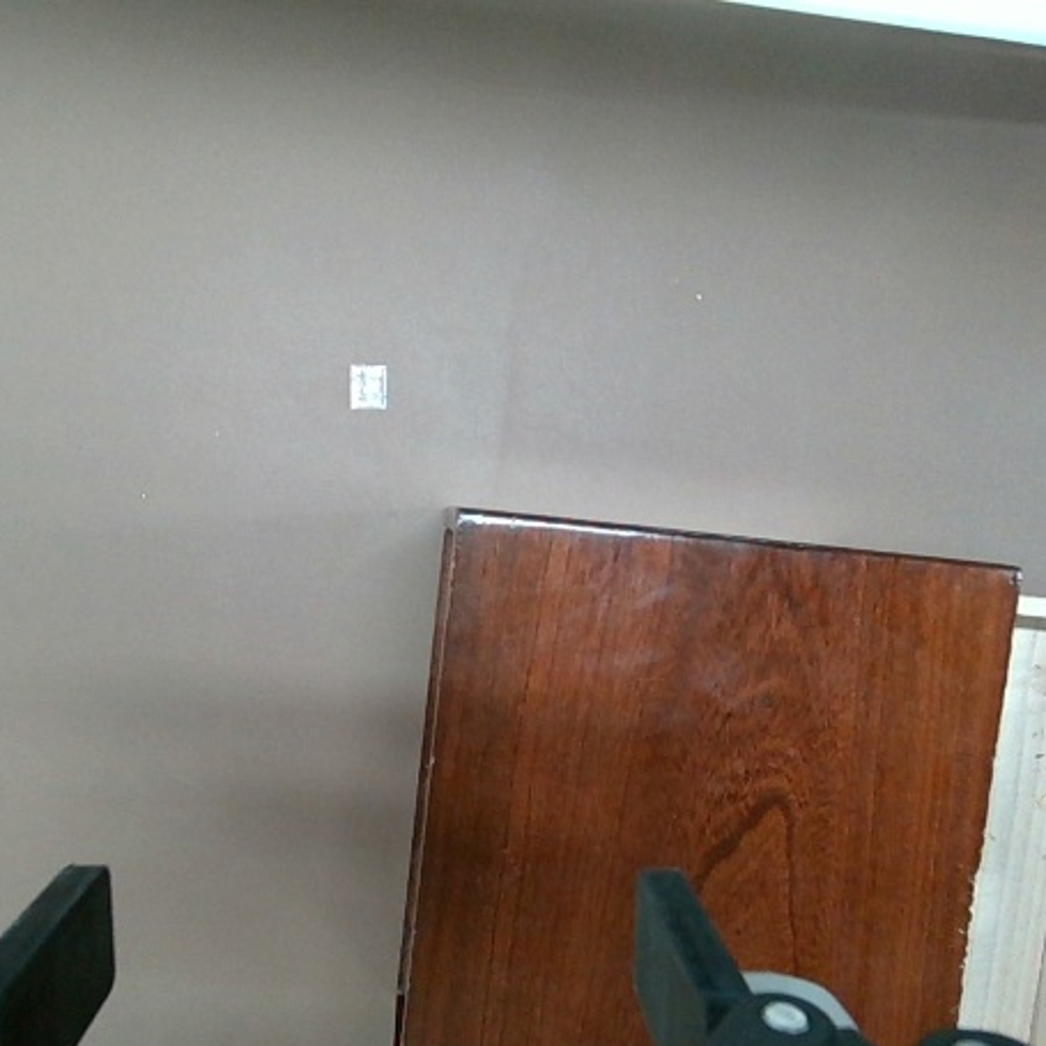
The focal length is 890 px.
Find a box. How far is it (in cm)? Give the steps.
Location: (700, 805)
Edge pixels: (416, 804), (978, 863)
Size in the image = sqrt((978 - 416)^2 + (863 - 804)^2) = 565 px
True size: about 25.8 cm
Distance from the camera = focal length * true size / size in the image = 890 * 25.8 / 565 = 40.6 cm
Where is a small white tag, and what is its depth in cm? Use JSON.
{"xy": [371, 387], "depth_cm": 59.2}
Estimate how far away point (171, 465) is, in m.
0.59
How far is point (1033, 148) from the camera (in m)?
0.59
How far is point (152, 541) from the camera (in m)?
0.59
